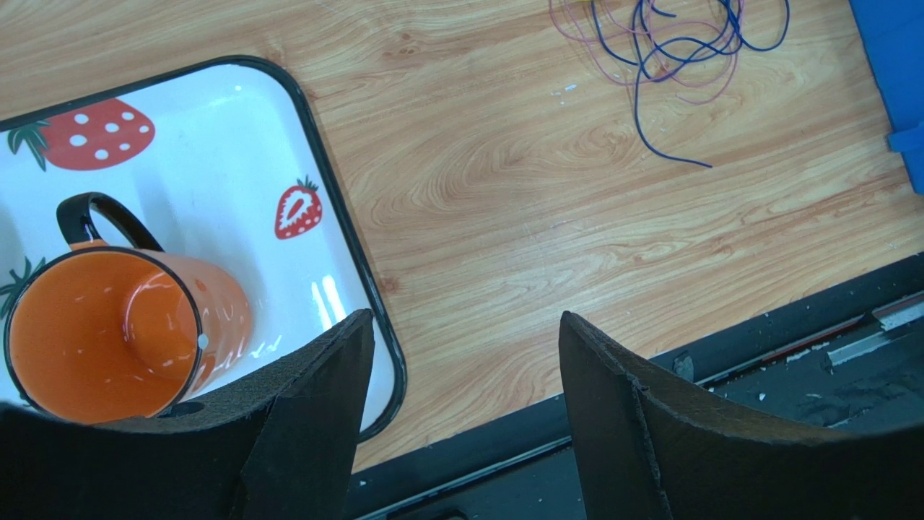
> Which direction, right or left, takes the gripper farther from the white strawberry-print tray at [190, 143]?
right
> In the camera view, which horizontal direction from the orange mug at [130, 320] is the gripper in?
right
> Which is it in the photo: is the white strawberry-print tray at [190, 143] up or down from the orange mug at [130, 320]?
up
